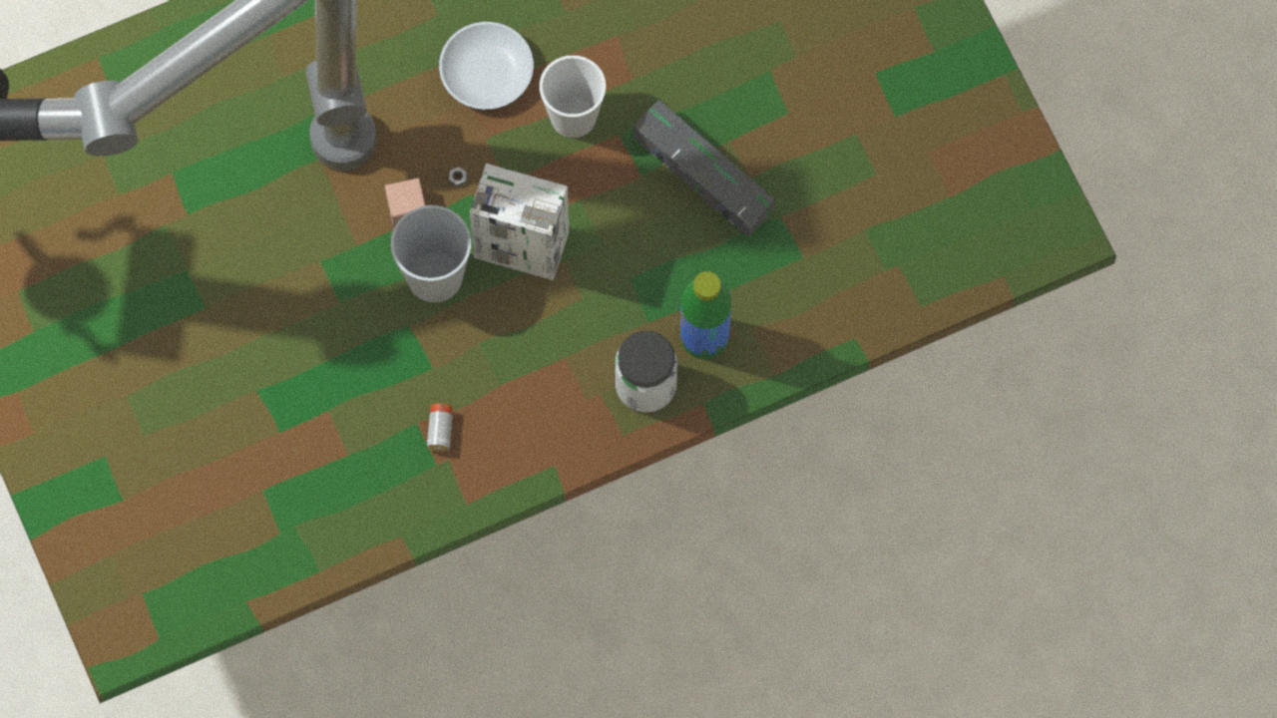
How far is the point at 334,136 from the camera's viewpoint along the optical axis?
212.75 inches

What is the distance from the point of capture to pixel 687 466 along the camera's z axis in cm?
618.0

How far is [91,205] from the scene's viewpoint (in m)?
5.45

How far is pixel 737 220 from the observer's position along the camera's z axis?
17.787 ft

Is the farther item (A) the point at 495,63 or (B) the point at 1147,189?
(B) the point at 1147,189

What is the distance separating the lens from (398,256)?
5345 mm

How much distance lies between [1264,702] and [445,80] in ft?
4.69

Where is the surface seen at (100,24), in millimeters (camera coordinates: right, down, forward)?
(-735, -457, 6382)

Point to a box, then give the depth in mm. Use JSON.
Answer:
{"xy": [520, 221], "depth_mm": 5284}

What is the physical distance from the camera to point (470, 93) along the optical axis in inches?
216.24

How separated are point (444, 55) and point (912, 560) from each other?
1.07 m

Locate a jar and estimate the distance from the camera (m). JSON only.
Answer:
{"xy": [645, 371], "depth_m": 5.283}

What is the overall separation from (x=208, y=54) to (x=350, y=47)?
223 millimetres

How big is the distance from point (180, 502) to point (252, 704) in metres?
0.79

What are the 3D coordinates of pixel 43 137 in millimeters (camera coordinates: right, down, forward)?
(-646, -241, 5076)

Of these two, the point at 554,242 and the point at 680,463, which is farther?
the point at 680,463

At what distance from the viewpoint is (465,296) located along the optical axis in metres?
5.42

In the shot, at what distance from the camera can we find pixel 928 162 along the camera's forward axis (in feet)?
17.95
